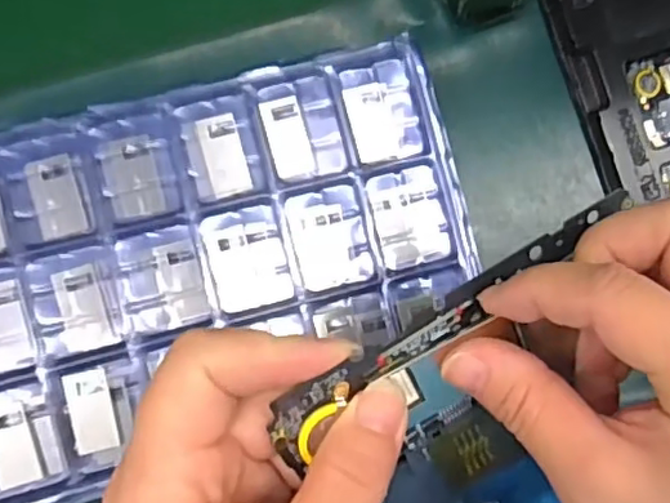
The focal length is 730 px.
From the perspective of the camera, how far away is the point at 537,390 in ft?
0.63

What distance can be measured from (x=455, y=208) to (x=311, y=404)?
0.24 metres

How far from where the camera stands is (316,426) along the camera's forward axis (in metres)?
0.21

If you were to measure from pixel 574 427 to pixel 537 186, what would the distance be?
0.38 m

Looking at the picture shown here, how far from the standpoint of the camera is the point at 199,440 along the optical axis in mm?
192

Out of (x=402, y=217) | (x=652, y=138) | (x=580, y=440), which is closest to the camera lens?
(x=580, y=440)

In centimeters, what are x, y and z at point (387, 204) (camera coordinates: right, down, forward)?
(3.3, -2.8, 43.5)

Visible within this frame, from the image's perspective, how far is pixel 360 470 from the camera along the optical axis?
194mm

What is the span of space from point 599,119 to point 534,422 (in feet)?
1.29

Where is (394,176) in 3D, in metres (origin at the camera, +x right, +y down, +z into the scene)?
(0.037, -0.045, 0.437)

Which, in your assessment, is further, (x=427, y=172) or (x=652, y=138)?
(x=652, y=138)

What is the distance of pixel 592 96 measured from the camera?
1.733 ft

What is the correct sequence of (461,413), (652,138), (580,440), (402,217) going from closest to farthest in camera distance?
1. (580,440)
2. (461,413)
3. (402,217)
4. (652,138)

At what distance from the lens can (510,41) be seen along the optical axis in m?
0.55

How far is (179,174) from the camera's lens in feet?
1.46

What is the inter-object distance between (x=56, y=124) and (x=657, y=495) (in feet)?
1.28

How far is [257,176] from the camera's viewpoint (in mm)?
441

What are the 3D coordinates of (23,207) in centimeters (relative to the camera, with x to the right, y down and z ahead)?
(-16.7, -2.6, 45.4)

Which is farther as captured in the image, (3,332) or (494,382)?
(3,332)

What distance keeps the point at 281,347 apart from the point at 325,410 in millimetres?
23

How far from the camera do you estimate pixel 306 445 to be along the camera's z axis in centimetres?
20.8

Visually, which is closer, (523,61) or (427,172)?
(427,172)

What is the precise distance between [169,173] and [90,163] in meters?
0.04
